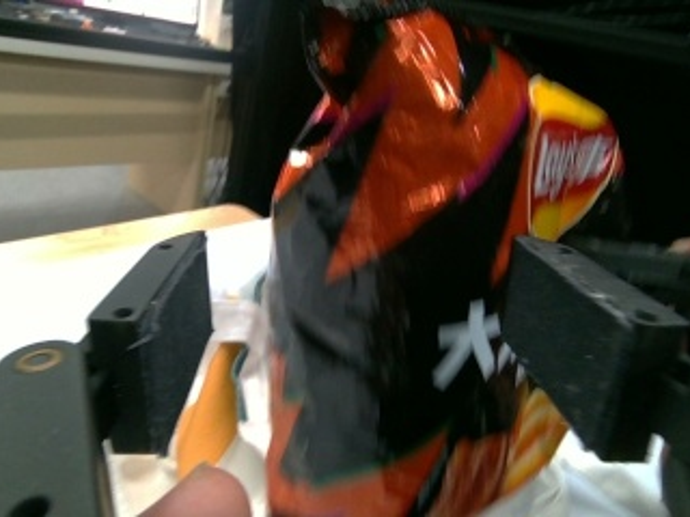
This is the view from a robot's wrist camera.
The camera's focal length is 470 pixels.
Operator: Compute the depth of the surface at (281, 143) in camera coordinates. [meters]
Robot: 1.586 m.
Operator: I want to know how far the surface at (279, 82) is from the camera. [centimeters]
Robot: 146.6 cm.
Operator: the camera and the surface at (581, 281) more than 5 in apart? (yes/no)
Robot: No.
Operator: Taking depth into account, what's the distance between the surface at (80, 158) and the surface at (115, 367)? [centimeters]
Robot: 175.4 cm.
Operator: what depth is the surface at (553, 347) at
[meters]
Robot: 0.090 m.
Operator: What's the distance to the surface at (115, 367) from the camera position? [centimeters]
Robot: 7.0 cm.
